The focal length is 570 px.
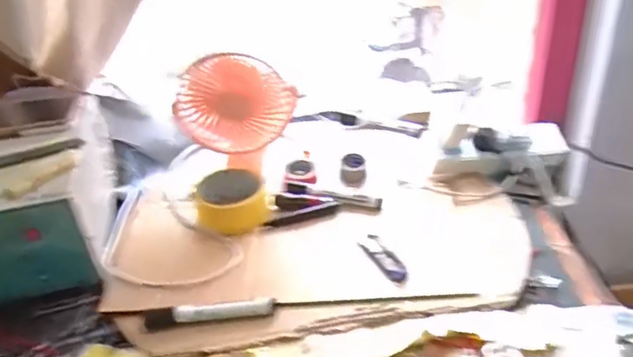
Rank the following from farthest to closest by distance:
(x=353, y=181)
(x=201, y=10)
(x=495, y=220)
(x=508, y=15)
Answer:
(x=508, y=15), (x=201, y=10), (x=353, y=181), (x=495, y=220)

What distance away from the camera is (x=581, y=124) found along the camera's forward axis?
3.647 ft

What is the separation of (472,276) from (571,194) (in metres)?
0.74

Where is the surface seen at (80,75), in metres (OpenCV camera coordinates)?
(-0.386, -0.168, 0.937)

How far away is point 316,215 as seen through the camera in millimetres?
701

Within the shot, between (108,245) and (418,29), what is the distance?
2.40 meters

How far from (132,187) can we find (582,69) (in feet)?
2.75

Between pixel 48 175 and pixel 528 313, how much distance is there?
510 mm

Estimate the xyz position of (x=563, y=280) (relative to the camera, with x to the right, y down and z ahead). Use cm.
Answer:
(26.1, 10.8, 60.6)

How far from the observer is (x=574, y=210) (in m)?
1.33

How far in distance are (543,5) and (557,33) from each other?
57 millimetres

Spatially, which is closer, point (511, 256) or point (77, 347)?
point (77, 347)

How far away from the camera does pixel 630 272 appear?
132.2cm

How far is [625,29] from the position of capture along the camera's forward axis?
1.16m

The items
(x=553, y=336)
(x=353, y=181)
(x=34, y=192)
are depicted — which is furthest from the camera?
(x=353, y=181)

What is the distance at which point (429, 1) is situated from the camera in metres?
2.73

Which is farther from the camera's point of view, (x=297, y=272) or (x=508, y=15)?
(x=508, y=15)

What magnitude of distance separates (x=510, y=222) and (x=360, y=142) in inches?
9.42

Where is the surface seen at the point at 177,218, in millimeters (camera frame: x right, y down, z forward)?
(-172, 49, 709)

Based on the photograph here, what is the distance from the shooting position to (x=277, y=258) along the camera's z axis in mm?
626

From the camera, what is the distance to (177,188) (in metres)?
0.79

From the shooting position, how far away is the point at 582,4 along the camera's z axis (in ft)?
3.39

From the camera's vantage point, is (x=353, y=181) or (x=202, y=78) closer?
(x=202, y=78)
